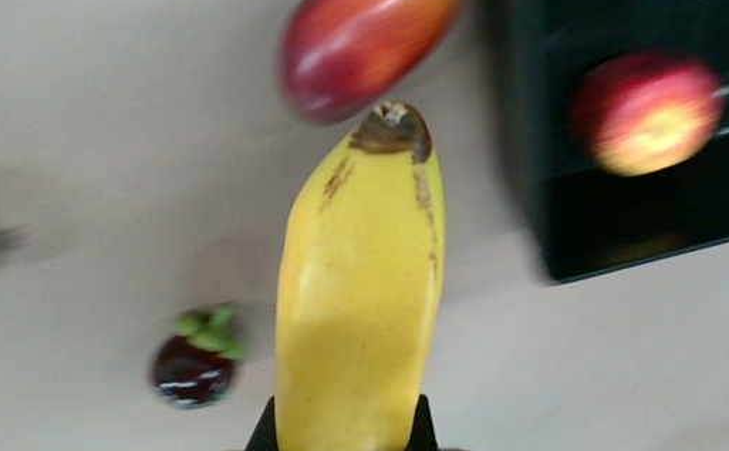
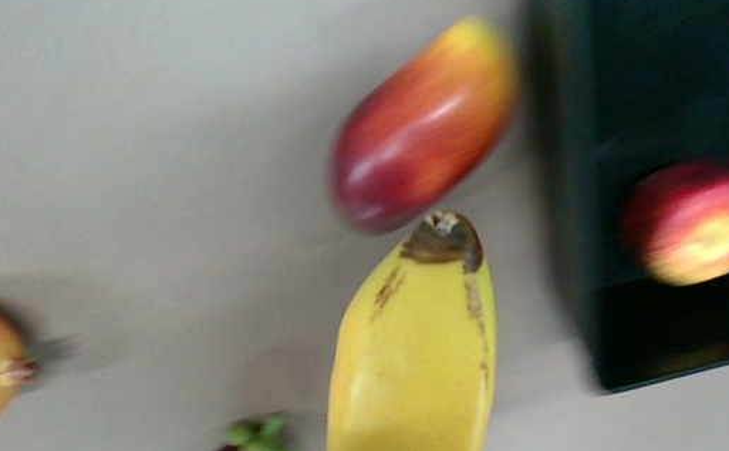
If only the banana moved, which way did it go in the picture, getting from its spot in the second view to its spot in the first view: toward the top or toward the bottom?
Toward the top
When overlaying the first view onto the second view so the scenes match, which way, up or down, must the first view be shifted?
Down
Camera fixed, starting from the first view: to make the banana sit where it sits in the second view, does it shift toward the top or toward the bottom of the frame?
Toward the bottom
